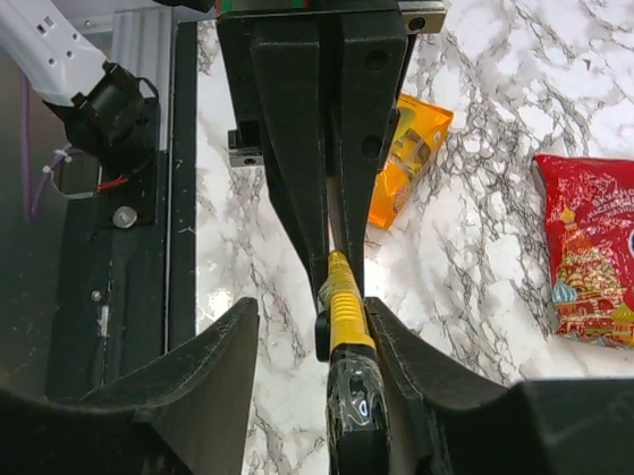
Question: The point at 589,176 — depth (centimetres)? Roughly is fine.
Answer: 50 cm from the camera.

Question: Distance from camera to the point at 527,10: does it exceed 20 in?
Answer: yes

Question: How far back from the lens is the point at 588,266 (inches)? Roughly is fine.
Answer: Roughly 18 in from the viewpoint.

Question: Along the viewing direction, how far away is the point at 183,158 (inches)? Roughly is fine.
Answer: Close to 23 in.

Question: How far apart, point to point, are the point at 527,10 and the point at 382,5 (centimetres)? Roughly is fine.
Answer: Just about 67 cm.

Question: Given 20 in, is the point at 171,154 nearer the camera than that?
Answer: no

